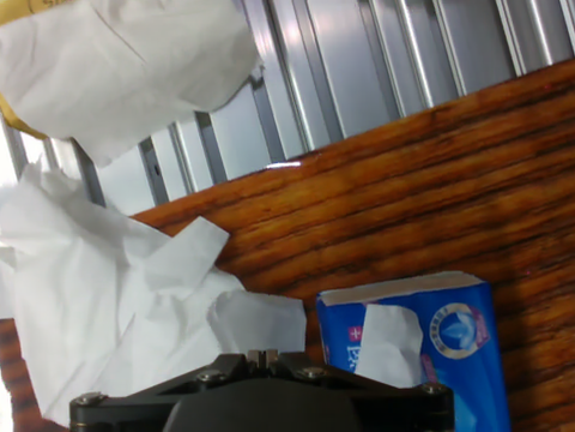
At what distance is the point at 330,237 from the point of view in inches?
13.59

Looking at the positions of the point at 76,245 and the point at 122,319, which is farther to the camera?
the point at 122,319

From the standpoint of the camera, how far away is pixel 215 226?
1.102 ft

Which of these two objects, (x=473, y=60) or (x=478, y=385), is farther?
(x=473, y=60)

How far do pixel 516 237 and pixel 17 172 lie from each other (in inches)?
12.61

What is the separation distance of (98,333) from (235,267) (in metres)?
0.093

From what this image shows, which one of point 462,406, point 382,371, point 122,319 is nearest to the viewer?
point 382,371

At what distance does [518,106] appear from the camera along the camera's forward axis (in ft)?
1.135

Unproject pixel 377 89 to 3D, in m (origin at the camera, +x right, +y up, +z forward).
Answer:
(0.058, 0.080, 0.346)

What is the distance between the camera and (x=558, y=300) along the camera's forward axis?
0.348 metres

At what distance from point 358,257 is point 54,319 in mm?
191

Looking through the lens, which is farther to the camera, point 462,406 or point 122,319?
point 122,319

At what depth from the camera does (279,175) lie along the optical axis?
13.54 inches

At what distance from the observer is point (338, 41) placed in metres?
0.345

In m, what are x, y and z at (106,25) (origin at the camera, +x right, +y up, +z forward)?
(-0.095, 0.099, 0.281)

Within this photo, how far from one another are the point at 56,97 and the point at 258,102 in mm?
120

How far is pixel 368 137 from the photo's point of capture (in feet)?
1.131

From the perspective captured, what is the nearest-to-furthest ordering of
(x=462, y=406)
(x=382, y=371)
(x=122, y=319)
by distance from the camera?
(x=382, y=371) < (x=462, y=406) < (x=122, y=319)

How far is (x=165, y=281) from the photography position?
1.054 ft

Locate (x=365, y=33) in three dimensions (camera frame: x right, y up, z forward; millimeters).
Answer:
(50, 116, 345)

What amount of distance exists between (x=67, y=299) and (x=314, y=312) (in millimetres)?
151

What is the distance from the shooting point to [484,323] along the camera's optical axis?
0.981 feet

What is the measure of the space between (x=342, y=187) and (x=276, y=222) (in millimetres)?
47
